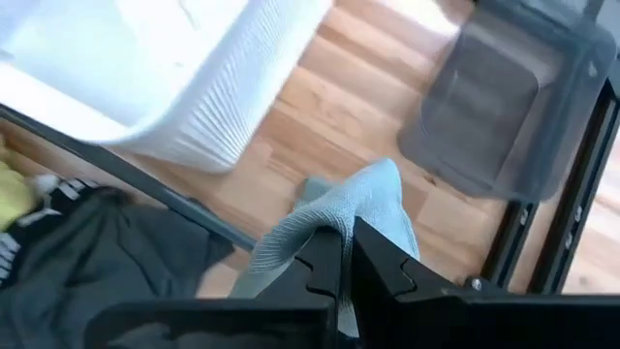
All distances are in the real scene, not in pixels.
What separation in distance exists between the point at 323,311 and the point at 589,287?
41.9cm

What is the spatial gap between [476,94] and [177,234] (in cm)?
35.7

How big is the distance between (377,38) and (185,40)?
21.2 centimetres

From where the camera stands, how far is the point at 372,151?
1.121 ft

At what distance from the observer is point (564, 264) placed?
31.2cm

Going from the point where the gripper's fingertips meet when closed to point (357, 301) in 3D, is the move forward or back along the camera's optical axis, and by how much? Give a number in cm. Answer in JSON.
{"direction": "back", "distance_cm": 2.7}

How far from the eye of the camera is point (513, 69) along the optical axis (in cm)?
37.5

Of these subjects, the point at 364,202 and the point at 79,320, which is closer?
the point at 364,202

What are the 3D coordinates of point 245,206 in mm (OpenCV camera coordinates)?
(-72, 33, 317)

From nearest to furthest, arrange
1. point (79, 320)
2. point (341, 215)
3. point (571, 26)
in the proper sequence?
point (341, 215), point (79, 320), point (571, 26)

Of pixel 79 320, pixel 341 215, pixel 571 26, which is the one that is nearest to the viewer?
pixel 341 215

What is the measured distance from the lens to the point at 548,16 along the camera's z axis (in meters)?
0.345

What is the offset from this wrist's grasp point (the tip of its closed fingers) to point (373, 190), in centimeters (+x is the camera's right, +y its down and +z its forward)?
(1.2, -1.2, 1.6)

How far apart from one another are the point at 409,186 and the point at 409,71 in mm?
135

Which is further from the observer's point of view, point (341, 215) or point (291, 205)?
point (291, 205)

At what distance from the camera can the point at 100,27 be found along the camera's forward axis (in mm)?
315

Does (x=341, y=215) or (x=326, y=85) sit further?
(x=326, y=85)

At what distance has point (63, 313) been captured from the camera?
24.3 cm

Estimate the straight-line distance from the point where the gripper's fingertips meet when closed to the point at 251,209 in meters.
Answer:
0.222

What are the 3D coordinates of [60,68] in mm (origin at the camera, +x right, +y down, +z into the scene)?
(-251, -103, 304)

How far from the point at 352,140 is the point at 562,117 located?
22.2 cm

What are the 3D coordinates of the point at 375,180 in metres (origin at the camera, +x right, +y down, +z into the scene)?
(0.024, 0.003, 0.130)

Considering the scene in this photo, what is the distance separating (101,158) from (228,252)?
0.157 metres

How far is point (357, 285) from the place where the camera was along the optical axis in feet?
0.267

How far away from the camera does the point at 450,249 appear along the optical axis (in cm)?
32.6

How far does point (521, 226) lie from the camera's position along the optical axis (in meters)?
0.322

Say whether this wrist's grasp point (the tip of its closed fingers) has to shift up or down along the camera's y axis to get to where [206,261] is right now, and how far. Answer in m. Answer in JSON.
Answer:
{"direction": "down", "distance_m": 0.064}
